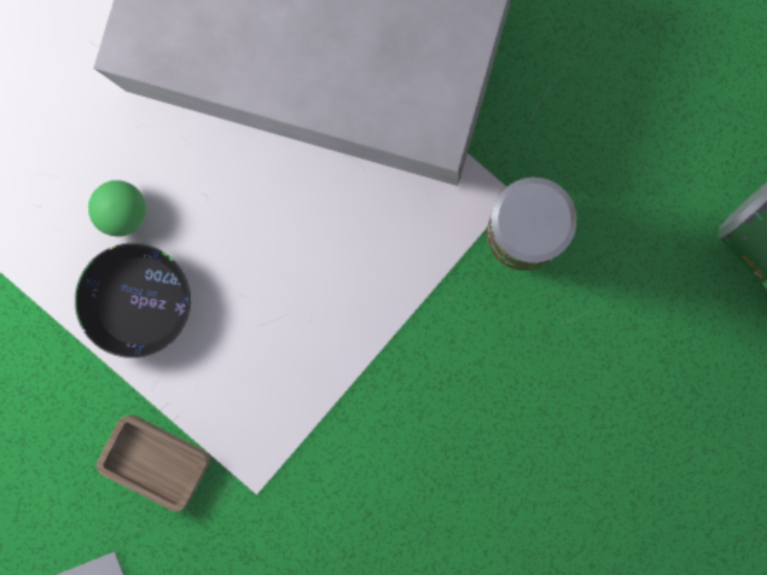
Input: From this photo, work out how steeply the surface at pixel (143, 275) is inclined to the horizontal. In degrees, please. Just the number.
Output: 0
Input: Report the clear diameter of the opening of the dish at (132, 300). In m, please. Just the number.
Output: 0.078
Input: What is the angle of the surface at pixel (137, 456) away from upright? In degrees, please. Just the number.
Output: 90
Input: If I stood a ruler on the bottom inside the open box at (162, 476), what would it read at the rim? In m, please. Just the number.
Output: 0.012
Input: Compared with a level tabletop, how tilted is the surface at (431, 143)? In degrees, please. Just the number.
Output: 0
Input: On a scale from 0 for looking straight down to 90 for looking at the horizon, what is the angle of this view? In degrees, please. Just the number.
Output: 3
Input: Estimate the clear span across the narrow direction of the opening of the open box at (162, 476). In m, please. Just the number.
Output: 0.036
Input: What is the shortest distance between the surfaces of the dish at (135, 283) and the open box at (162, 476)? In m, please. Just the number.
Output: 0.042
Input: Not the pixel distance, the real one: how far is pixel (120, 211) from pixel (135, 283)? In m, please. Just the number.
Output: 0.060
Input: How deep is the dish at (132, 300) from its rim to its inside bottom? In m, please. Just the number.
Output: 0.022
